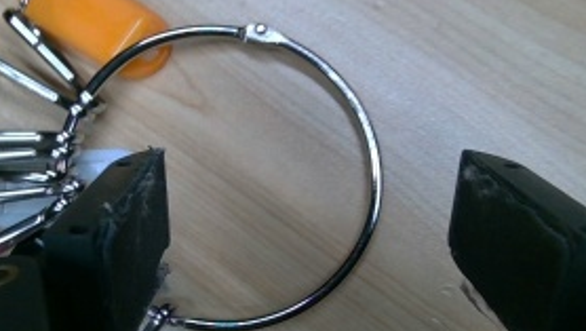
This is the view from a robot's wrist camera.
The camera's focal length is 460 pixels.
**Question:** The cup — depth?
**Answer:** I don't see any cup in this image.

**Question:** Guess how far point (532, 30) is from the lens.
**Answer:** 14.4 centimetres

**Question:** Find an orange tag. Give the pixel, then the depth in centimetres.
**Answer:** (85, 11), 13.0 centimetres

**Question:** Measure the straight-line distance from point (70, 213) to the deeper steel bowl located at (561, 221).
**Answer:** This image doesn't seem to have a deeper steel bowl in it.

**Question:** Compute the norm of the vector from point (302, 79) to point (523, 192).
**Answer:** 7.4 centimetres

